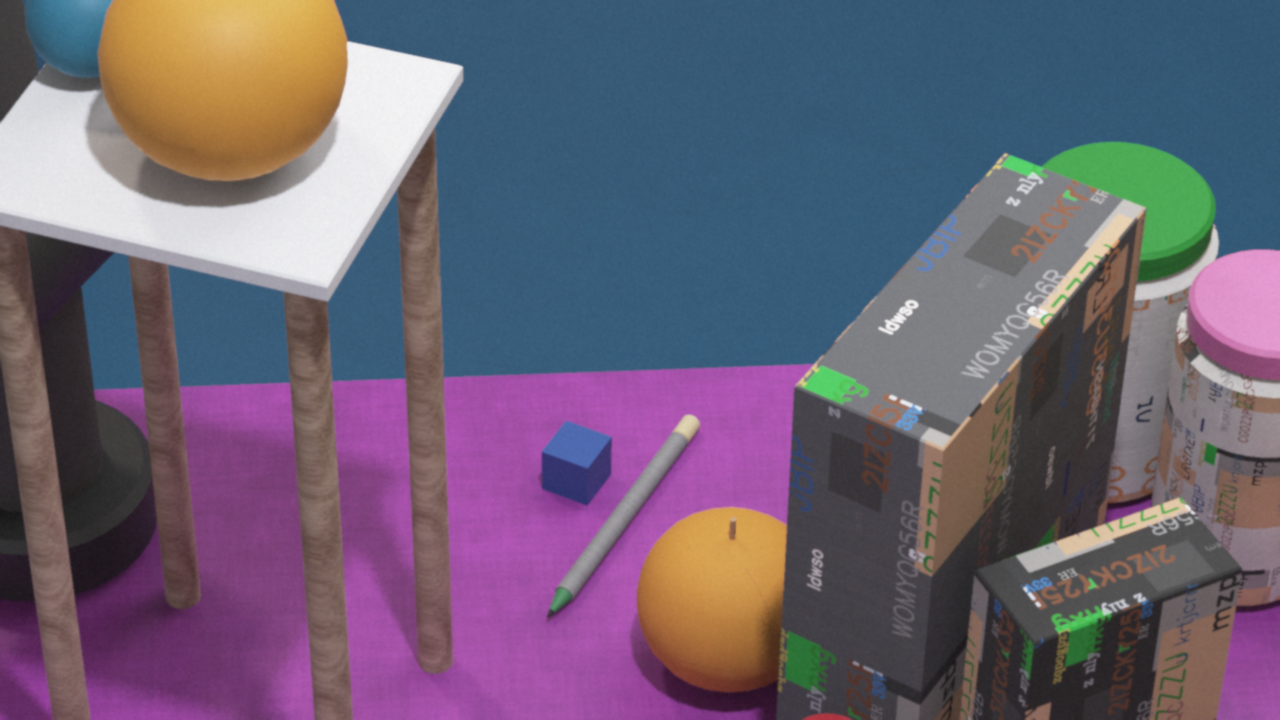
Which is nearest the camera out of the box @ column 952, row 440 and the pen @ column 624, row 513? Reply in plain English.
The box, it seems.
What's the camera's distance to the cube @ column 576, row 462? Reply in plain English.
Looks like 1.51 m.
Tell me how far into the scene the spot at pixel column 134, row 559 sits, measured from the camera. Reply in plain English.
It's roughly 1.49 m from the lens.
